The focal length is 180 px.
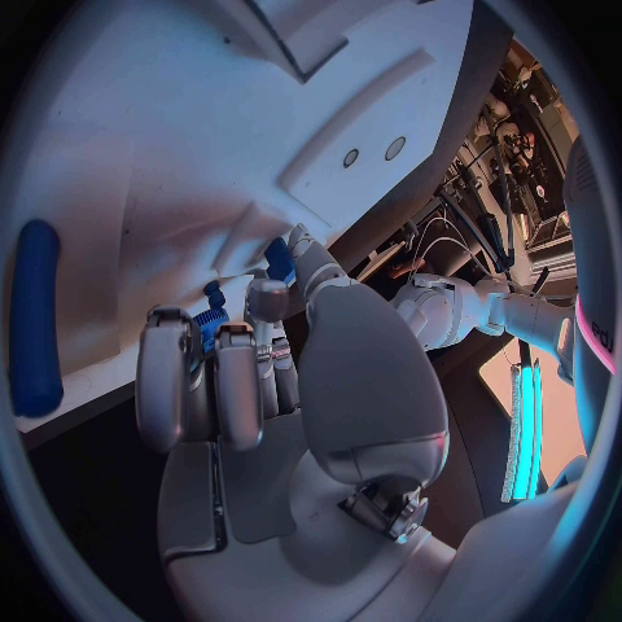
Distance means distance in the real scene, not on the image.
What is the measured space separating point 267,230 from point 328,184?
0.155 feet

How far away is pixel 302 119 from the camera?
0.204 feet

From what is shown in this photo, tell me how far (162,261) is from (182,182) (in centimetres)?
3.9

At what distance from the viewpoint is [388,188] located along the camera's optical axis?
0.573 feet

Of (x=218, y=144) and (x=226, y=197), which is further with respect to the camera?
(x=226, y=197)

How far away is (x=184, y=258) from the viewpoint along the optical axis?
84mm

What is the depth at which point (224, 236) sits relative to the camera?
95 millimetres

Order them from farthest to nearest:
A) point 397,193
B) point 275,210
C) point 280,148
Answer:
point 397,193, point 275,210, point 280,148

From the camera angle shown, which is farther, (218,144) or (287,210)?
(287,210)

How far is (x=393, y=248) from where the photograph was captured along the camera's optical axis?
1346 millimetres

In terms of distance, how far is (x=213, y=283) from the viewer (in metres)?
0.123

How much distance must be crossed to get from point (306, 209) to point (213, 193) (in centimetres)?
7.6

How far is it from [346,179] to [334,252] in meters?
0.163

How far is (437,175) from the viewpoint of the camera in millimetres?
271

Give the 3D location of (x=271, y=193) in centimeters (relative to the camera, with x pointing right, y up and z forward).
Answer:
(-2.0, 5.4, 9.2)

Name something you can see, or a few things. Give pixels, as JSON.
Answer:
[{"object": "board", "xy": [196, 117]}]

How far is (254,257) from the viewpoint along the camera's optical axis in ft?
0.407

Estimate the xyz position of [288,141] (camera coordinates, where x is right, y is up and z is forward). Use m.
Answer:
(-0.008, 0.065, 0.069)
